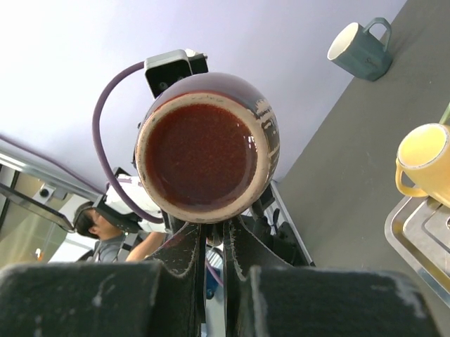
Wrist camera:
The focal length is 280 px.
1. Would the handle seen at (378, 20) survive a crop that discards the left half of the image?
yes
2. If this photo were cropped to just its left half, would most of the handle survive the crop?
no
3. If an object at the centre and the grey mug seen at (355, 49) were listed from left to right, would the grey mug seen at (355, 49) be listed after or before the centre object?
after
4. Which fits the blank to make this false, farther from or closer to: 'the handle is ___ the camera than the yellow mug seen at (424, 150)'?
closer to
5. Rebuilding this photo as paper cutout layers, should the yellow mug seen at (424, 150) be placed behind the handle?
no
